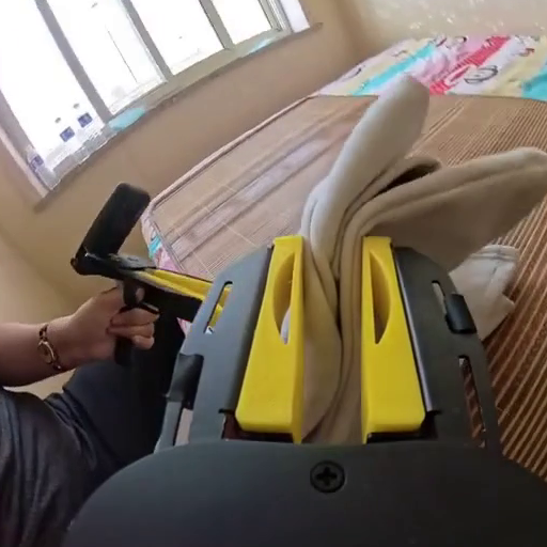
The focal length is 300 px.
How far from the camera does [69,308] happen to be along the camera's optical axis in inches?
69.19

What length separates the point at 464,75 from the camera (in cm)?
82.2

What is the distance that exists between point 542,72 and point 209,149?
1.754 m

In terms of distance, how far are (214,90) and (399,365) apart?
1984 mm

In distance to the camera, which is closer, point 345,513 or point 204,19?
point 345,513

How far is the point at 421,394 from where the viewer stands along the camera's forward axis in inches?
2.45

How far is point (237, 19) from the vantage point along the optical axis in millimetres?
1673

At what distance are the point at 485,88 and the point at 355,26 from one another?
165.0 cm

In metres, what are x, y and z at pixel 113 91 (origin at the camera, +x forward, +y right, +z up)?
(1.538, -1.049, 1.086)

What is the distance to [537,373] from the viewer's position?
0.239m

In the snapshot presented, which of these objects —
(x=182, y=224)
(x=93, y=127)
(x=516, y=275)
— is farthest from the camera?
(x=93, y=127)

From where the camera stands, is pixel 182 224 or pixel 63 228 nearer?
pixel 182 224

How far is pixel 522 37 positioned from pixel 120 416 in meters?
2.114

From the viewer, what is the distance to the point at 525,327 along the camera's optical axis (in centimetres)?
27.9

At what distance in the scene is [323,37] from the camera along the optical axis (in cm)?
173.2

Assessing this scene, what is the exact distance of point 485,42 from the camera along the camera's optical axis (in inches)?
37.89

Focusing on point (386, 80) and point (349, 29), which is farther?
point (349, 29)

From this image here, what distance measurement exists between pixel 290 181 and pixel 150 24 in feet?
5.598

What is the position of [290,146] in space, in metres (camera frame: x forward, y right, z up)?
(0.988, 0.048, 0.441)

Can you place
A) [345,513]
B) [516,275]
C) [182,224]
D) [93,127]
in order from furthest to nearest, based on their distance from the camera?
[93,127] > [182,224] > [516,275] > [345,513]

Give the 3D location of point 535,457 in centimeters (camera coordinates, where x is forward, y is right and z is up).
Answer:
(19.0, 24.9, -19.7)

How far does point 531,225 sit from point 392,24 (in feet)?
6.506

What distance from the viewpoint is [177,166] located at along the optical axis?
1714 mm
